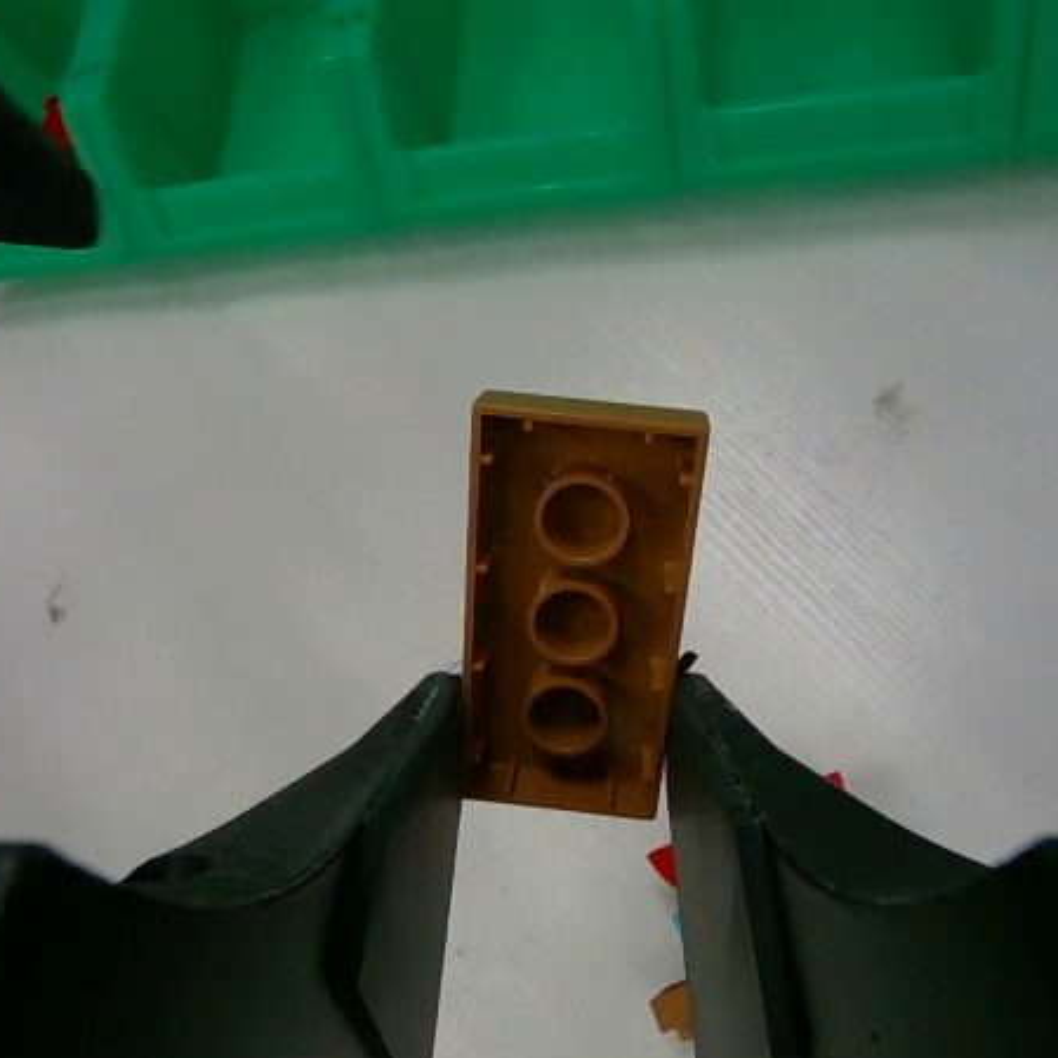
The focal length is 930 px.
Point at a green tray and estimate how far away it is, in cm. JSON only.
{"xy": [232, 123], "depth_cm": 46.0}
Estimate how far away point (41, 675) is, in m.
0.40
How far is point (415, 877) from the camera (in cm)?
10.3
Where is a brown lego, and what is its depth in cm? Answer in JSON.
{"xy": [583, 484], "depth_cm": 12.6}
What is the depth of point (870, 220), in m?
0.36
